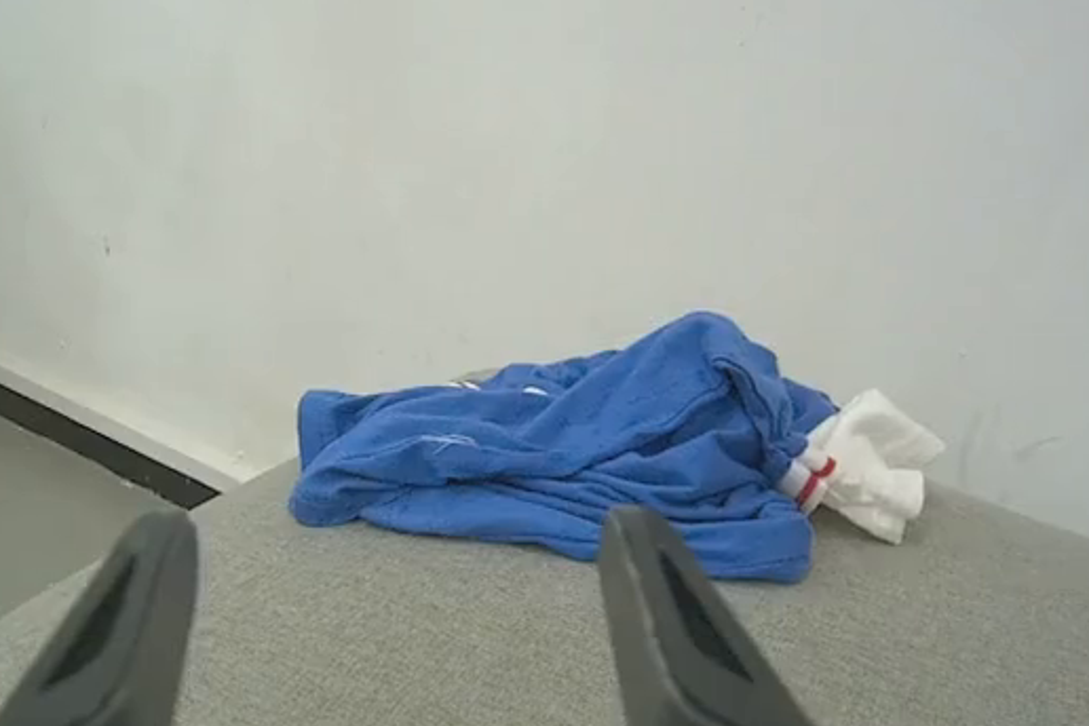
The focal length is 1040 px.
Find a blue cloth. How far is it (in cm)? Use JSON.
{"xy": [661, 425], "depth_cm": 46.1}
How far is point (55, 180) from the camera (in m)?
1.14
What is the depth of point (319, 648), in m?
0.38
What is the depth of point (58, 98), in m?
1.10
